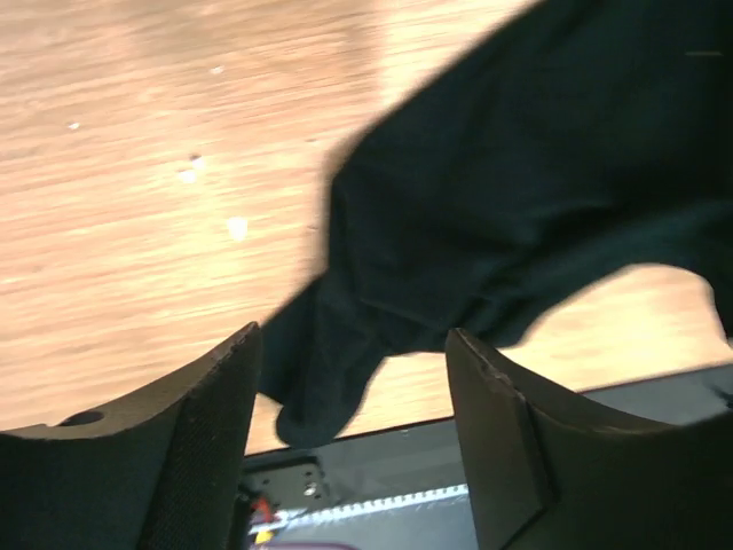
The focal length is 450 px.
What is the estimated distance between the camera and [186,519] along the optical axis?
3.20 inches

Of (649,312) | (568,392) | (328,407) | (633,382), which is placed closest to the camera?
(568,392)

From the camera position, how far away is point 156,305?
11.91 inches

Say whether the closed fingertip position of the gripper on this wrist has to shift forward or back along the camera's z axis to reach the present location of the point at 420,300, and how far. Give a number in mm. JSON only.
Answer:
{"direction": "forward", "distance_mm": 110}

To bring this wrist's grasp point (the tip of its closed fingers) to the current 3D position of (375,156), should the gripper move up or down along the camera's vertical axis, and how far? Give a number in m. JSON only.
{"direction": "up", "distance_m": 0.086}

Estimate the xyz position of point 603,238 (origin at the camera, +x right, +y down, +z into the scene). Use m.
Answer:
(0.139, -0.023, 0.264)

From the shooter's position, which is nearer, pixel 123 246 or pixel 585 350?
pixel 123 246

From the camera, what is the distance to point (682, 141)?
25.4 centimetres

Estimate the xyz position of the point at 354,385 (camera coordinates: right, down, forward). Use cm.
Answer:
(-0.9, 7.3, 30.6)

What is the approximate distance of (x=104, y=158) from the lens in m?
0.24

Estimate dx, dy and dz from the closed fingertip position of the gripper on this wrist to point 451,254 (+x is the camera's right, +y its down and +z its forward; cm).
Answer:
(5.2, -3.1, 11.0)

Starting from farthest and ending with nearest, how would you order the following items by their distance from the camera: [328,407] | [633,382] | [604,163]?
[633,382] → [328,407] → [604,163]

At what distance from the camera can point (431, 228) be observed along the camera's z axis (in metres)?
0.26

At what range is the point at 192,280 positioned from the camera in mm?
294

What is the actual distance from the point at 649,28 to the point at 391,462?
0.39 metres

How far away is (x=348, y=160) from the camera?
25.5 cm

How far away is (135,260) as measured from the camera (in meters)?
0.28

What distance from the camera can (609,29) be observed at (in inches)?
9.10

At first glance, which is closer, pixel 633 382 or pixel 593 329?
pixel 593 329

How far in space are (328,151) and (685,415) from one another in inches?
17.13

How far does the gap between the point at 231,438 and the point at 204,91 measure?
18.8cm

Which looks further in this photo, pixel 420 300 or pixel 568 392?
pixel 420 300

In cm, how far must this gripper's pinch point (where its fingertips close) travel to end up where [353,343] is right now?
14.1

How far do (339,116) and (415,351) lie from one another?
0.17 m

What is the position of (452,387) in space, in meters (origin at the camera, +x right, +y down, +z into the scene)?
(0.026, 0.034, 0.139)

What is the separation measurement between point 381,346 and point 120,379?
0.20m

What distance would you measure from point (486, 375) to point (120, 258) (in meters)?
0.26
